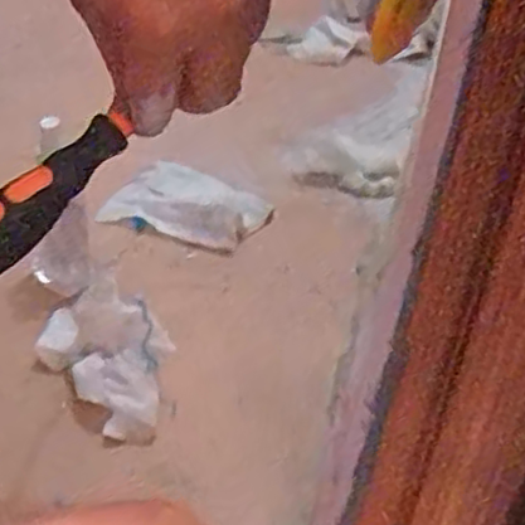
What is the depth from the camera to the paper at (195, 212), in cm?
73.2
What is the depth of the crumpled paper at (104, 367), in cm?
55.0
